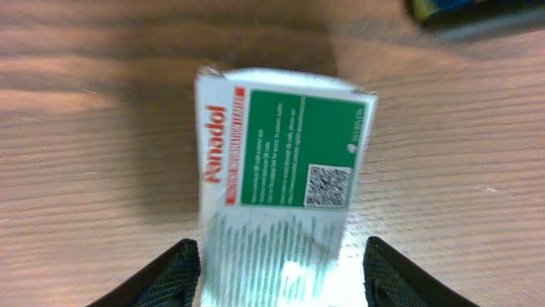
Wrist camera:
Prompt: Before grasping the box near (284, 119), what lateral and vertical alignment move is needed? Roughly is fine. Answer in a sentence.
Response: The lateral and vertical move bringing the gripper in line with the box near (284, 119) is 0 centimeters to the right and 5 centimeters up.

Prompt: what depth is the box near (284, 119) at
Roughly is fine. Answer in a sentence.
Response: The image puts the box near (284, 119) at a depth of 8 centimeters.

